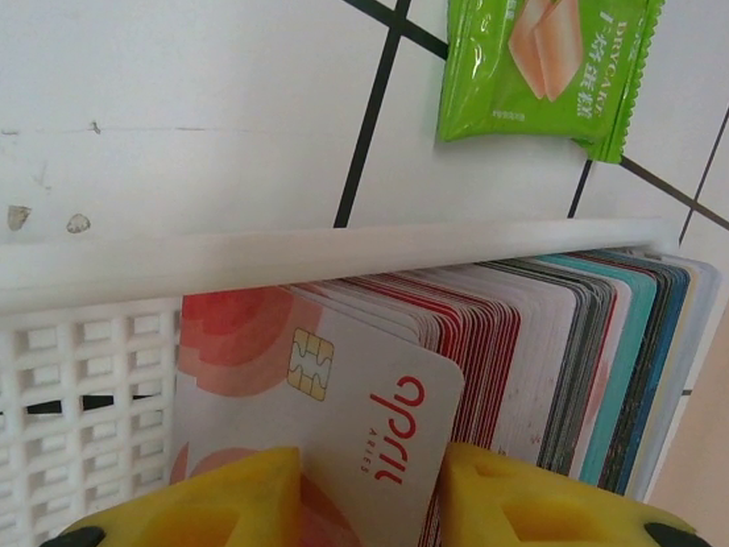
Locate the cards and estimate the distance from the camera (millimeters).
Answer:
(555, 339), 100 millimeters

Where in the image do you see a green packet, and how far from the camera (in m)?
(541, 50), 0.137 m

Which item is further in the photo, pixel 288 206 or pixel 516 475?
pixel 288 206

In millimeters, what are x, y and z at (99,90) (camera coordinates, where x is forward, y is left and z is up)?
(92, 48, 33)

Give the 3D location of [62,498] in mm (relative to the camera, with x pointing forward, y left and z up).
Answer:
(105, 62, -47)

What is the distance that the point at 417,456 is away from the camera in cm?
7.6

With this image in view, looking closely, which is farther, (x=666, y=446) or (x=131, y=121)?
(x=666, y=446)

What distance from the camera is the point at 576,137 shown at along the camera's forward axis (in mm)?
161

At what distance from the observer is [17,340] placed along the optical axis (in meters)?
0.092

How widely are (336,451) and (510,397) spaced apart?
0.034 meters

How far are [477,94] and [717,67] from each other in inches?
6.50

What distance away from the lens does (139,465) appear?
11.3 cm

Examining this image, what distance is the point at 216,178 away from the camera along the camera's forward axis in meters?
0.110

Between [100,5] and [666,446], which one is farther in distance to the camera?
[666,446]

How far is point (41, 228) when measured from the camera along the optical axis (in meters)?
0.092

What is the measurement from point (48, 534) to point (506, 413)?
97mm

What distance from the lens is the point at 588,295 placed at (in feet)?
0.348

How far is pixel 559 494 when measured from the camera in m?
0.070

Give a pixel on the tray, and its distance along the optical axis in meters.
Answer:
(65, 353), 0.098 meters

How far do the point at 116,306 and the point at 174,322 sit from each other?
12 millimetres
